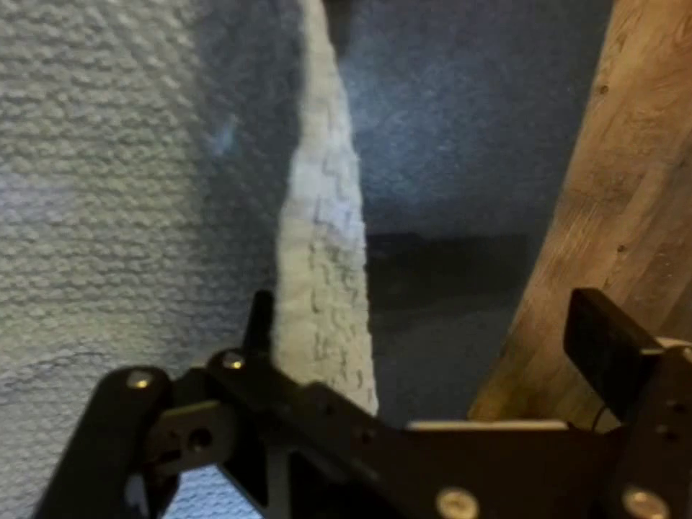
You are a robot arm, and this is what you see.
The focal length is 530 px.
[INFO] the pale strip near column 323, row 288 z distance from camera (inches): 5.6
[INFO] nearest to cam (point column 200, row 83|point column 440, row 287): point column 200, row 83
[INFO] nearest to cam (point column 395, row 454|point column 636, row 123): point column 395, row 454
[INFO] point column 10, row 87 depth from viewpoint (inches): 4.9
